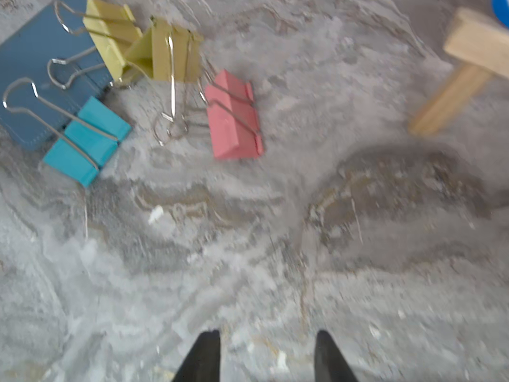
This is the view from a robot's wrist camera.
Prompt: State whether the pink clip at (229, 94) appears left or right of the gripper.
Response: Left.

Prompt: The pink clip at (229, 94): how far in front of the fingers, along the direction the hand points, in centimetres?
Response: 14.4 cm.

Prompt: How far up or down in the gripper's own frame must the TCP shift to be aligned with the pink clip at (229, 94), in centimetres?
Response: Up by 3.3 cm.

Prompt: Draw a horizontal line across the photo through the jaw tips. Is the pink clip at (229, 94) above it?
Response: Yes.

